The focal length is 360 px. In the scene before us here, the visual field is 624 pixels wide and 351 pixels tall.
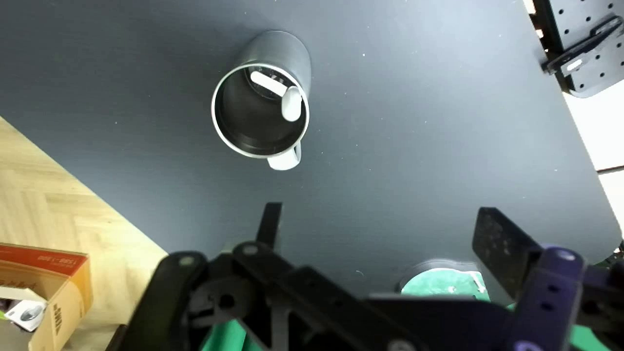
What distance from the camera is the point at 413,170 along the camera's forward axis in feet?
1.98

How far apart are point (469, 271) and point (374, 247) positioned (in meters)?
0.19

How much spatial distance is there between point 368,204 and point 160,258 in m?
1.26

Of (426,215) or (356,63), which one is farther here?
(426,215)

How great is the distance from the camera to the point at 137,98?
531mm

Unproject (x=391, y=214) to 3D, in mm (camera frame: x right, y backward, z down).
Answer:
(140, -644, 68)

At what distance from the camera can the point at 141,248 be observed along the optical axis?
1.55 meters

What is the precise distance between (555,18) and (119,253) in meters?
1.68

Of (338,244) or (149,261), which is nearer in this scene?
(338,244)

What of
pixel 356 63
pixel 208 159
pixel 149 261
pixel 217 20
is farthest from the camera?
pixel 149 261

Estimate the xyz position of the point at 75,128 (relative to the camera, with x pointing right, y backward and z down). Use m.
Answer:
(-0.366, -0.550, -0.074)

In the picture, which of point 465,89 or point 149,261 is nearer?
point 465,89

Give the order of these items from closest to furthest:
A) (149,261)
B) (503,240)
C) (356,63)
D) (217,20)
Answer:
(503,240), (217,20), (356,63), (149,261)

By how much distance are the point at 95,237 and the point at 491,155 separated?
155.5cm

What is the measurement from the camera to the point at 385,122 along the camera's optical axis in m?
0.56

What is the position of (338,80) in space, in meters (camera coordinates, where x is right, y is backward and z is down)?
(0.037, -0.529, -0.143)

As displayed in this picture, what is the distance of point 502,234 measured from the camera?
0.14 meters

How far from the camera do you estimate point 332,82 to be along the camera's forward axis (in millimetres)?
530

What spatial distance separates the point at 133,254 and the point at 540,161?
1556mm

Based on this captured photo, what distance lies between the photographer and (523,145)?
58.9 centimetres

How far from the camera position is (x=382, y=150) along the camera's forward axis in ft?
1.92

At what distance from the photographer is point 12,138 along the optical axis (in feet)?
4.26

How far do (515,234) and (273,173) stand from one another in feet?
1.60
